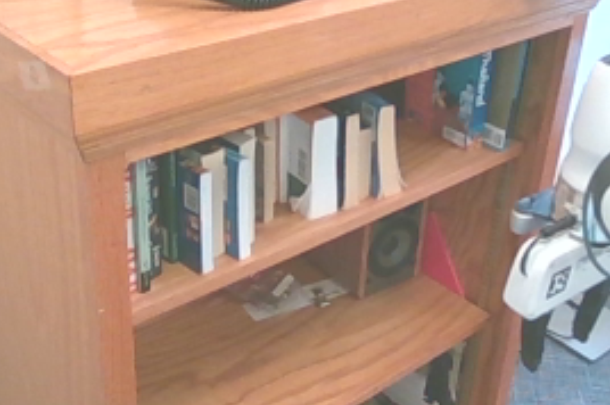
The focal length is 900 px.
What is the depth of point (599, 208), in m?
0.75
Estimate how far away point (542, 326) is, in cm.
91.9
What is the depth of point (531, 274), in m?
0.86
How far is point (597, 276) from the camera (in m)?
0.93
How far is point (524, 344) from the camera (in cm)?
95.2
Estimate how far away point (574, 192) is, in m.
0.86
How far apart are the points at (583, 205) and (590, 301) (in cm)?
17.6
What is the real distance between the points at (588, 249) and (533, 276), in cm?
7.4
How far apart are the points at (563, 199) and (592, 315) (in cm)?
18.5
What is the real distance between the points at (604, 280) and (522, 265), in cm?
16.0
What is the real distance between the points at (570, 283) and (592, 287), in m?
0.10
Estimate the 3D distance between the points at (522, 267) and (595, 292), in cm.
16.6
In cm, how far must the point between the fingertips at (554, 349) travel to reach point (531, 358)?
5.1
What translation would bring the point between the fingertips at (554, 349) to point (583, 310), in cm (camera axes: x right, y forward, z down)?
3.4, 0.5, -4.2
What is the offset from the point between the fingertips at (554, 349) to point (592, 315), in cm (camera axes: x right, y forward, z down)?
4.1, -0.4, -3.8
